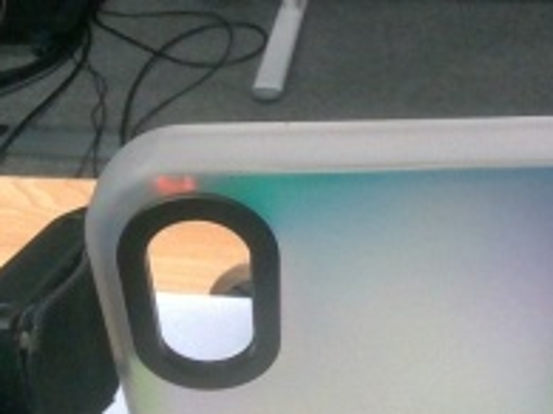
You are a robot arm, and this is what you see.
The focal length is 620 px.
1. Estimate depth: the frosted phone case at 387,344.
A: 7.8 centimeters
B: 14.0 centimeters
A
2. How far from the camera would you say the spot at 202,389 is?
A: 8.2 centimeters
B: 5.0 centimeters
A
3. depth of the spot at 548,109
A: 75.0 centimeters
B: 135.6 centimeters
B
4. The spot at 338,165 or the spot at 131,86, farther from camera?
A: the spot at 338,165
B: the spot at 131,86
B
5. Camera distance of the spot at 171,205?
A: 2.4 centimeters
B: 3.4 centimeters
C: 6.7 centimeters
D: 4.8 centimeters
C
